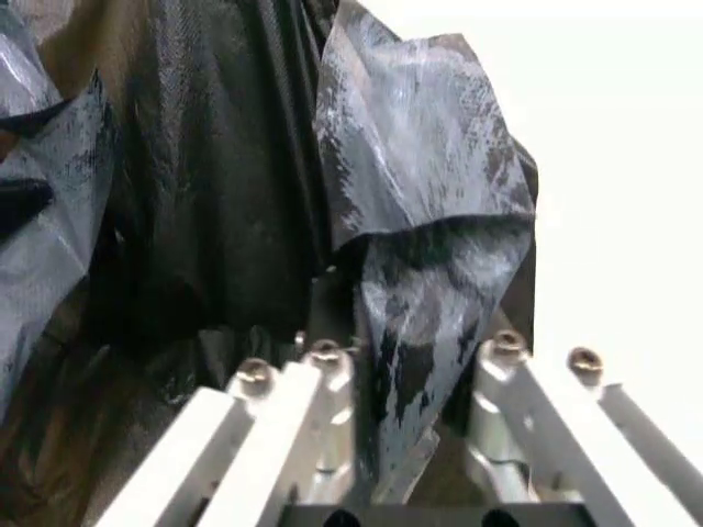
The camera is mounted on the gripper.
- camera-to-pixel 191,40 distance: 160 mm
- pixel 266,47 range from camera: 159 mm
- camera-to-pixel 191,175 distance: 171 mm
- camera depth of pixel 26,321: 117 mm
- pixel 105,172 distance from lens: 138 mm
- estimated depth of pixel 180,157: 169 mm
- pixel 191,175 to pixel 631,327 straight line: 271 mm
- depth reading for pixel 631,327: 227 mm
